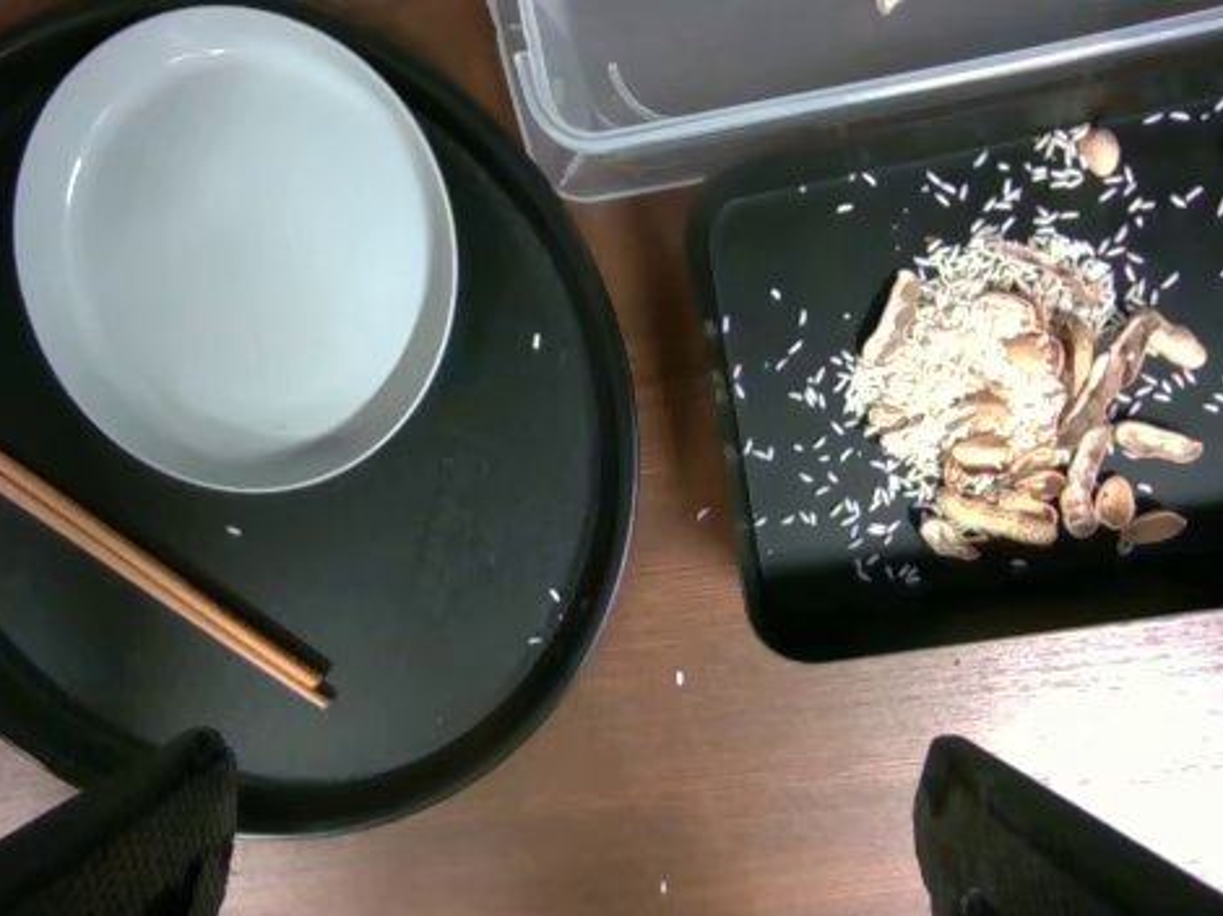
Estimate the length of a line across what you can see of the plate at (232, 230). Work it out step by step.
True size ≈ 18.4 cm
Opposite edges: (16, 249), (454, 249)
Size in pixels = 454 − 16 = 438 px
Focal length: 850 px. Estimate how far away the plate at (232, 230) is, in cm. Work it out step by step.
Distance = focal length × true size / size in pixels = 850 × 18.4 / 438 = 35.7 cm
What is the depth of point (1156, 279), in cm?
31.4
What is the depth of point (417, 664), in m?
0.383
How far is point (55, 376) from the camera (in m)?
0.378
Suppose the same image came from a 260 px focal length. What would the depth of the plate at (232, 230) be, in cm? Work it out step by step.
Distance = focal length × true size / size in pixels = 260 × 18.4 / 438 = 10.9 cm
